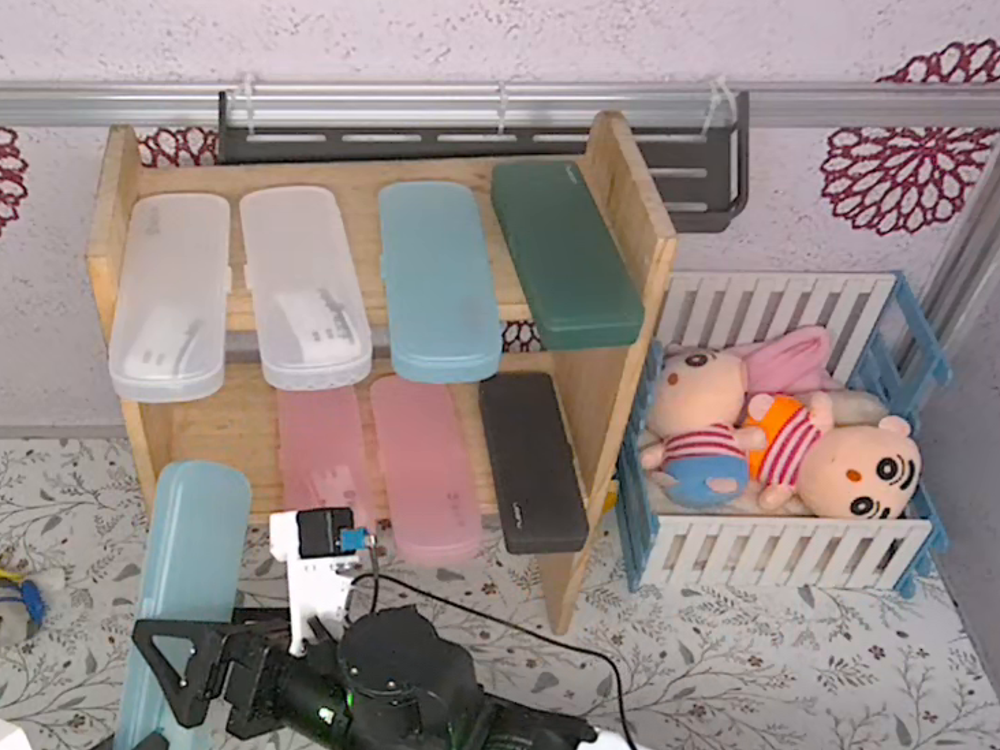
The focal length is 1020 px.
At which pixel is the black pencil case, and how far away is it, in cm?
(537, 478), 89.6 cm
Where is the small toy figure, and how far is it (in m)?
(7, 609), 1.018 m
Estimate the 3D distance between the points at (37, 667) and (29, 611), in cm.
5.8
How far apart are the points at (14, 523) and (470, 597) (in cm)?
52.1
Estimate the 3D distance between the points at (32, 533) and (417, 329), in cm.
63.6
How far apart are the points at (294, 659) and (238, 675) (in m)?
0.037
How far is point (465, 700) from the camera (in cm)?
54.7
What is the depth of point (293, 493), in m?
0.879
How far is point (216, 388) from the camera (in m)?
0.664
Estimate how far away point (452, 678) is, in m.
0.530
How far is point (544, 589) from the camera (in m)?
1.091
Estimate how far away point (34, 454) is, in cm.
122.3
